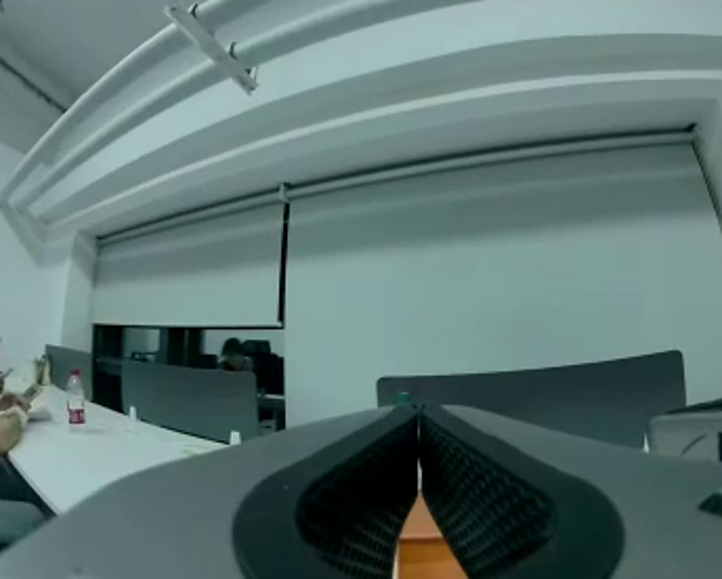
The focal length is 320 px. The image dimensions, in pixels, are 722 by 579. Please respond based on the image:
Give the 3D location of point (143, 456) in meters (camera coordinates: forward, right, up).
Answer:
(0.893, -0.694, -0.536)

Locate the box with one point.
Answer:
(429,575)

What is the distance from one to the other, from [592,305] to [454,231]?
0.56 metres

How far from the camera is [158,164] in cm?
156.4

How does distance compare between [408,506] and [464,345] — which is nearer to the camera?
[408,506]

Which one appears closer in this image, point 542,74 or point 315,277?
point 542,74

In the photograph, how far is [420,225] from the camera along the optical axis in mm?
1175

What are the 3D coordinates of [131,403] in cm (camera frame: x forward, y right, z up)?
(131.1, -104.9, -53.5)

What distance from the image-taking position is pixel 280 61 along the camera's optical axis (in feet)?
3.89

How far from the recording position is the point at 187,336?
6.076 ft

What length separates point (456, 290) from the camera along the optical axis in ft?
3.59

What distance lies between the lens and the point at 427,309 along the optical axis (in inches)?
44.47

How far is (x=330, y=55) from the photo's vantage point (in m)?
1.08

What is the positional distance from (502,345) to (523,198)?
53.9cm

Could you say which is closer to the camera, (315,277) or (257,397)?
(257,397)

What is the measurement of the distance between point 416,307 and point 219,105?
126.3 cm

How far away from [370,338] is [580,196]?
0.94 meters

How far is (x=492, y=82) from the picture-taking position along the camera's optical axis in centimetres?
93.2
